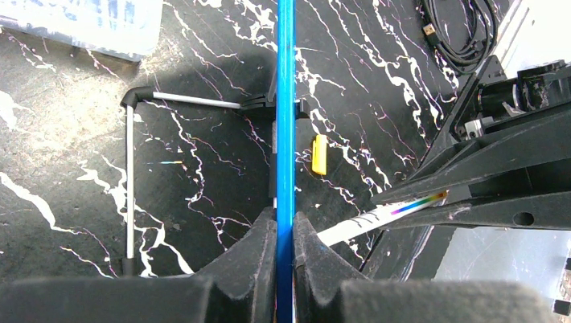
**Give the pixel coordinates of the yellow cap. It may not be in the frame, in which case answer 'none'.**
(318, 155)

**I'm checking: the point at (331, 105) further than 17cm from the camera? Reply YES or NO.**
YES

